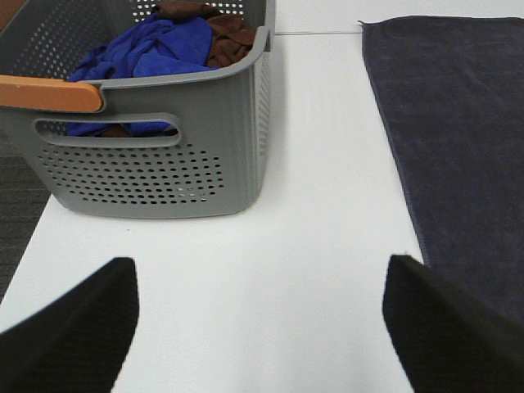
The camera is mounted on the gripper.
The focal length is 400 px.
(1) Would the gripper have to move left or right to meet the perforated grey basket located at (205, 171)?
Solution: That's left.
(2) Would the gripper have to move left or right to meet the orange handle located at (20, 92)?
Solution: That's left.
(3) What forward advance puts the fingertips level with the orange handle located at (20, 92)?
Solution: It's 8.0 inches.
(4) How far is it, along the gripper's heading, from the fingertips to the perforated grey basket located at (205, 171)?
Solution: Roughly 10.1 inches.
